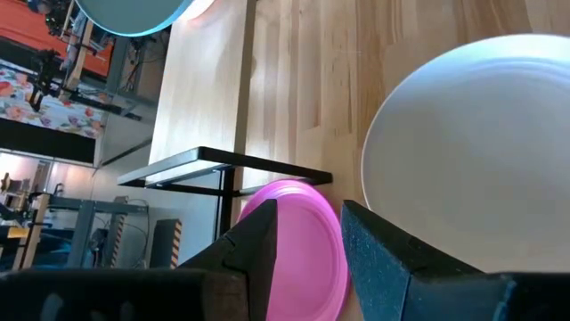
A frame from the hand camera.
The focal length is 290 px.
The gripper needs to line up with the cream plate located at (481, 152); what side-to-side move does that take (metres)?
Right 0.157 metres.
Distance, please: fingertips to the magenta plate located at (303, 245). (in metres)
Around 0.262 metres.
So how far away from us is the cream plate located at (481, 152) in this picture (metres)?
Around 0.246 metres.
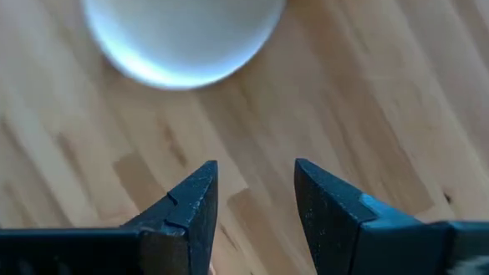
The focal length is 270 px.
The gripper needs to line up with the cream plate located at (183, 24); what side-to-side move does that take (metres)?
Left 0.063 metres.
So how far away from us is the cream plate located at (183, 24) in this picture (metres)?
Around 0.291 metres.
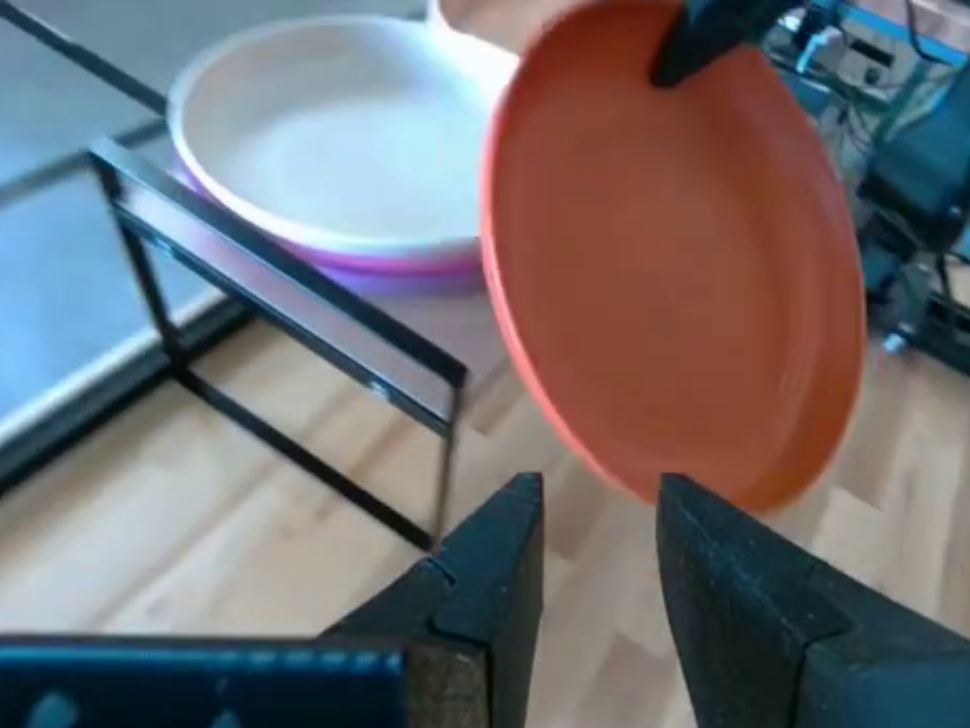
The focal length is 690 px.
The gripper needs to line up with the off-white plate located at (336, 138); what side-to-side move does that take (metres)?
Left 0.132 metres.
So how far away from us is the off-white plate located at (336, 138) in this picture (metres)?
Around 0.392 metres.
